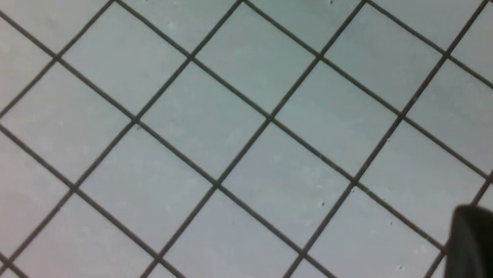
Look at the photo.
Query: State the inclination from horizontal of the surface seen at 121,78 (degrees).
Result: 0°.
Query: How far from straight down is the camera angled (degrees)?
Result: 13°.
